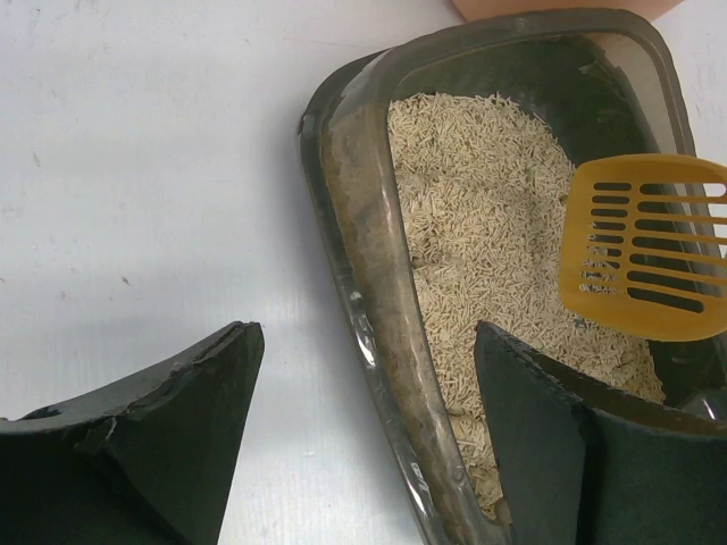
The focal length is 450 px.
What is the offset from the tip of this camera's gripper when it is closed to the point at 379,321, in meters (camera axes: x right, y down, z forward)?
(0.008, 0.006, 0.089)

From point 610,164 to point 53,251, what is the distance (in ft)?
1.131

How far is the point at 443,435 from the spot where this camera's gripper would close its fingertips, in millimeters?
111

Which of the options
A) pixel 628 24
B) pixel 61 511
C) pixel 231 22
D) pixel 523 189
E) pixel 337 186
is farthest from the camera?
pixel 523 189

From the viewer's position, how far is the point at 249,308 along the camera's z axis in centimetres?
29.2

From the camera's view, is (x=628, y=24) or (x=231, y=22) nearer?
(x=628, y=24)

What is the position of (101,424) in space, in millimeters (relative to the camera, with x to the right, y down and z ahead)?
(-39, 22, 66)

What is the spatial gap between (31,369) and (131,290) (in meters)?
0.069

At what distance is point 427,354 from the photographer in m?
0.229

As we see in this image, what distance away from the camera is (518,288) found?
0.332 m

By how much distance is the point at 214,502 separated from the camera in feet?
0.359

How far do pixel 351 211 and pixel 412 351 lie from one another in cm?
8.0

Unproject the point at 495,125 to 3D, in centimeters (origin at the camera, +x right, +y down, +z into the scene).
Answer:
(10.5, -12.0, 35.2)

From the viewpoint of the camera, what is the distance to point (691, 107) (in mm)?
433

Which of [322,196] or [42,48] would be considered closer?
[322,196]

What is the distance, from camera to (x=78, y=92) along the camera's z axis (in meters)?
0.279

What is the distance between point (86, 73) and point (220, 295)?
0.545ft

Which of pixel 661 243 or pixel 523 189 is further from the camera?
pixel 523 189

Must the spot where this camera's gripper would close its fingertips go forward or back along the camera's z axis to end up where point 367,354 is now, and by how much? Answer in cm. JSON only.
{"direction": "forward", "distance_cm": 9.5}

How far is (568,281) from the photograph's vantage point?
293 millimetres

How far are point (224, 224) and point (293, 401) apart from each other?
12.5cm

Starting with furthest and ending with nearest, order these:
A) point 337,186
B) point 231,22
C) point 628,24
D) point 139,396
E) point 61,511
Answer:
point 231,22 → point 628,24 → point 337,186 → point 139,396 → point 61,511

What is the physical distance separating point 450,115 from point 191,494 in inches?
12.21

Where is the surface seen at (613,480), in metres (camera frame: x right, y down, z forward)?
(0.036, 0.029, 0.063)

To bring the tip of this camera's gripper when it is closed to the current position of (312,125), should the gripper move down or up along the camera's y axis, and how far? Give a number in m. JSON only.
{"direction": "up", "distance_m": 0.104}

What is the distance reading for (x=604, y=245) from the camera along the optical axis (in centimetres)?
27.8

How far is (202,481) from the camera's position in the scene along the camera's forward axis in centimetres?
10.3
